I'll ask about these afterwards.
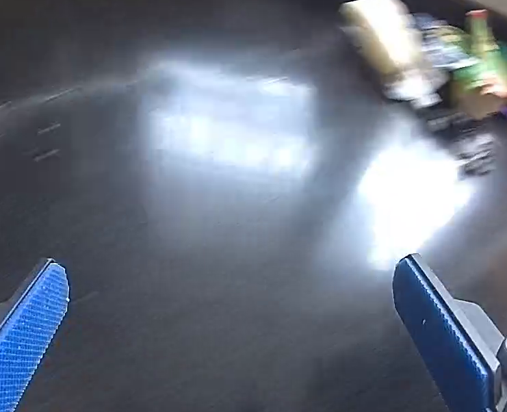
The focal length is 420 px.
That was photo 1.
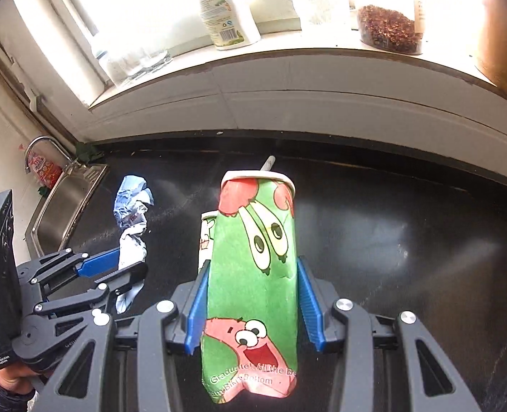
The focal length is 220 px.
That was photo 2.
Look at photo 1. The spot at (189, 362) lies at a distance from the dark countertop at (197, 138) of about 159 millimeters.
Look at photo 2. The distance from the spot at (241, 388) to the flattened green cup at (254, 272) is 58 millimeters.
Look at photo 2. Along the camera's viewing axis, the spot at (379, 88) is 195 millimeters out.
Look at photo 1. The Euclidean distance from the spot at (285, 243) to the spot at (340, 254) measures 38 millimeters.
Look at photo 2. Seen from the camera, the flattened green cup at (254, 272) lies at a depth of 100 millimeters.
